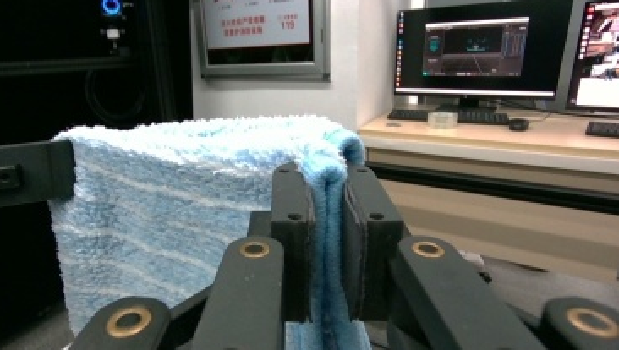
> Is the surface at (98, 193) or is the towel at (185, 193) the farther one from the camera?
From the camera's viewpoint, the farther of the surface at (98, 193) and the towel at (185, 193) is the surface at (98, 193).
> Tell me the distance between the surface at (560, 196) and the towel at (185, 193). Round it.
A straight line from the surface at (560, 196) to the towel at (185, 193) would be 93 centimetres long.
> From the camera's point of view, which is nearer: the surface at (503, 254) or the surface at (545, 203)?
Between the surface at (545, 203) and the surface at (503, 254), the nearer to the camera turns out to be the surface at (545, 203).
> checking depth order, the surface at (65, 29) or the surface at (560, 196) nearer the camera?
In the depth comparison of the surface at (65, 29) and the surface at (560, 196), the closer one is the surface at (560, 196).
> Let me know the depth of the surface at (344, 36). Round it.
Measured from the camera, the surface at (344, 36) is 128 centimetres away.
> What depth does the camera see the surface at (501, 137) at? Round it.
The surface at (501, 137) appears at a camera distance of 122 centimetres.
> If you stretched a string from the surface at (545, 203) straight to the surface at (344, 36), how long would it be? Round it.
Measured in 3D, the distance from the surface at (545, 203) to the surface at (344, 36) is 81 centimetres.
